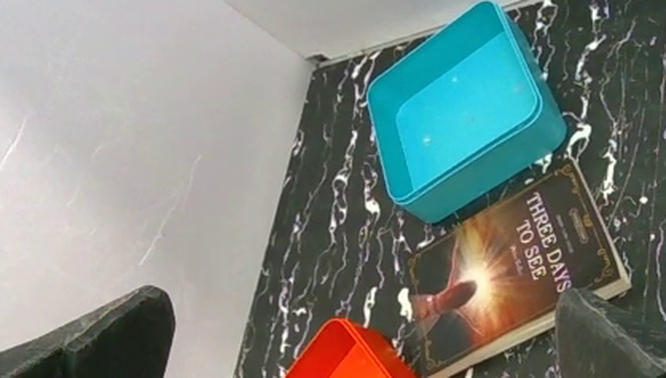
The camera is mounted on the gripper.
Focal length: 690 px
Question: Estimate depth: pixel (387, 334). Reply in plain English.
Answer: The camera is separated from pixel (387, 334) by 71.9 cm.

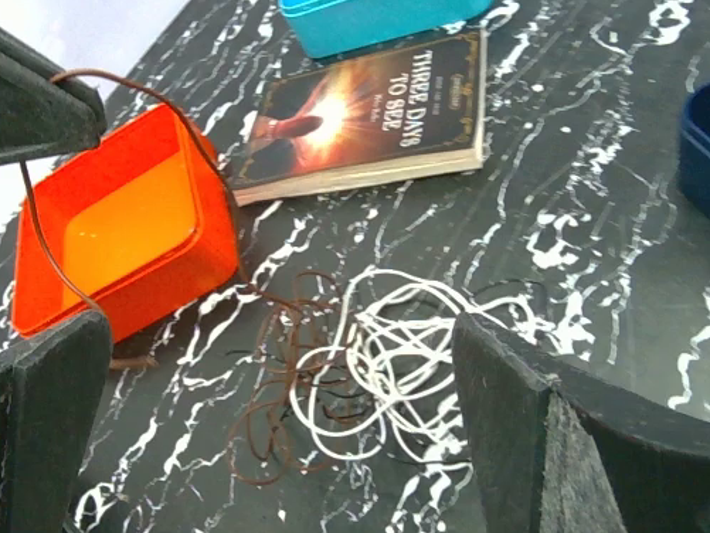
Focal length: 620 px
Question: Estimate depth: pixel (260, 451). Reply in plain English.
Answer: The camera is separated from pixel (260, 451) by 40.0 cm.

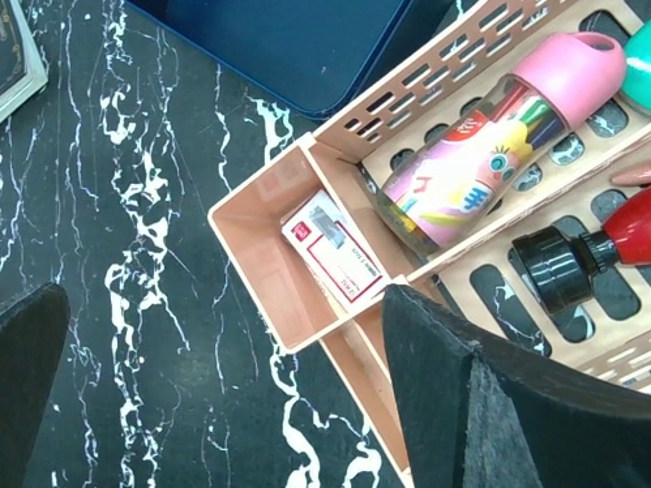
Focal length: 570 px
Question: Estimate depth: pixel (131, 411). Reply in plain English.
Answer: The camera is separated from pixel (131, 411) by 41.2 cm.

